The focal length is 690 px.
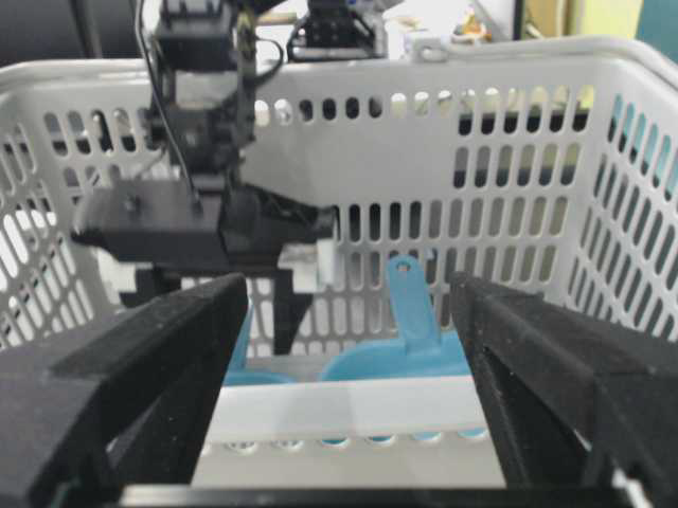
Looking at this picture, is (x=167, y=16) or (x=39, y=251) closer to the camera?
(x=167, y=16)

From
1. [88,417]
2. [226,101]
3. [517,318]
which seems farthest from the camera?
[226,101]

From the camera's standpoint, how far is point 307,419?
21.0cm

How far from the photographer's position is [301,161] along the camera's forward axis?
49.0 centimetres

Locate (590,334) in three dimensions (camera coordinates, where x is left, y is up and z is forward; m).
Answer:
(-0.038, -0.011, 0.102)

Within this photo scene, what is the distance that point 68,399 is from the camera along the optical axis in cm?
8.2

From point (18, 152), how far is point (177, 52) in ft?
0.564

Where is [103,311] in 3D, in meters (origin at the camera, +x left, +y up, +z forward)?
(0.186, -0.038, 0.553)

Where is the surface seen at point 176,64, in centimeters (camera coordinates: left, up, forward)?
(8.1, 10.2, 35.1)

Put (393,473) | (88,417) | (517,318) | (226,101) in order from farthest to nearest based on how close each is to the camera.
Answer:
1. (226,101)
2. (393,473)
3. (517,318)
4. (88,417)

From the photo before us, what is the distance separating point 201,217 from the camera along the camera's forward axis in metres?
0.357

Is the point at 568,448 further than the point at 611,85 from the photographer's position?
No

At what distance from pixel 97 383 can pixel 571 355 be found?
0.204 ft

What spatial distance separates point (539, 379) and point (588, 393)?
17mm

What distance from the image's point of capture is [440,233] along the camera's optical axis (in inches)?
20.38

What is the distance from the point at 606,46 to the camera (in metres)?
0.452

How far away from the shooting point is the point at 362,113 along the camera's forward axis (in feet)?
1.539

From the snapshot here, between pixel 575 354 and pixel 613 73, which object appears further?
pixel 613 73

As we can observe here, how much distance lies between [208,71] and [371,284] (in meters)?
0.235

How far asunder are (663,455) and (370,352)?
34.4 centimetres

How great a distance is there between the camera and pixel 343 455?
0.829 ft

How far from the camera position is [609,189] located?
18.87 inches

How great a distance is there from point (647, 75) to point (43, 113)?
39.1 cm
